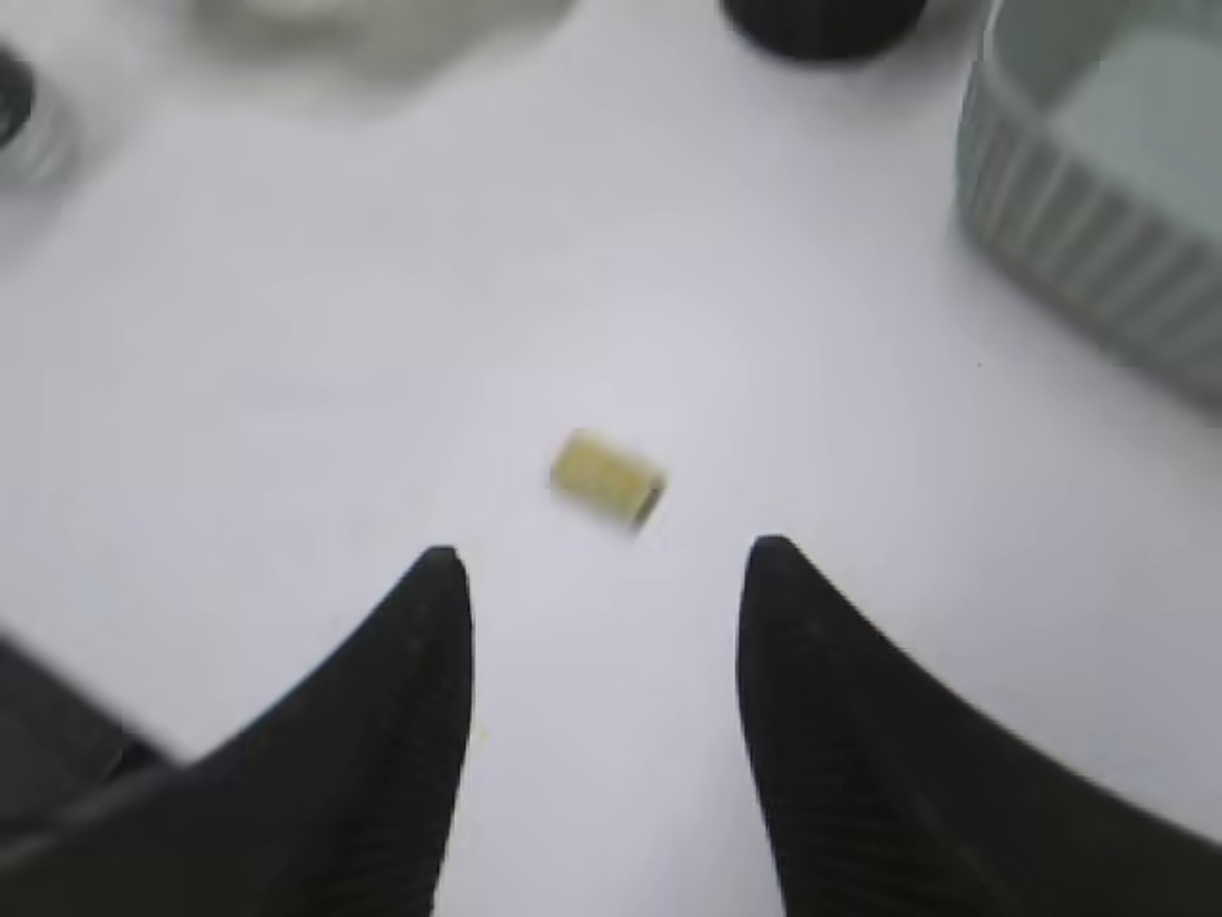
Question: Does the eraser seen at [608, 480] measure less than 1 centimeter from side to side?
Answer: nope

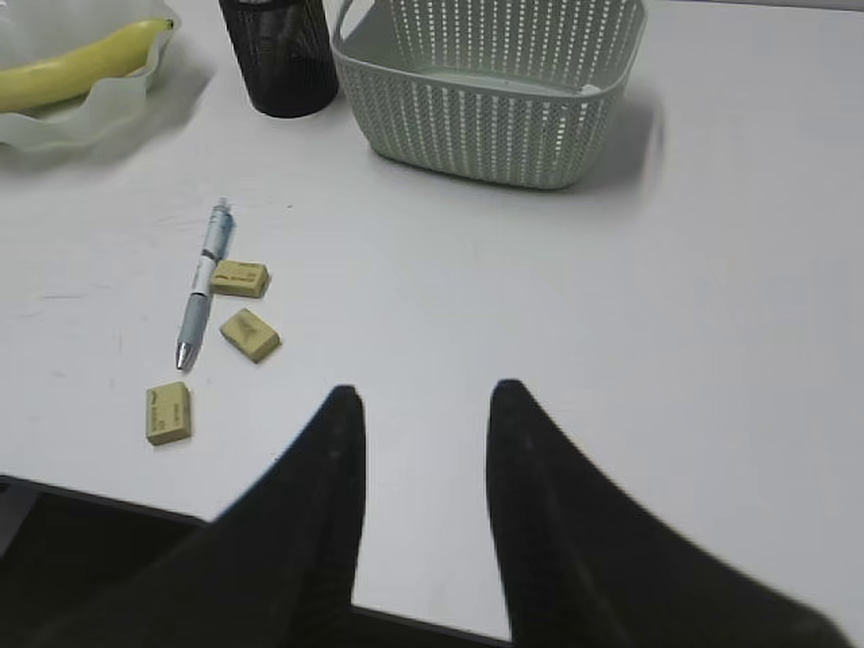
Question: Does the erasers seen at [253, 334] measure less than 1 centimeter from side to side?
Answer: nope

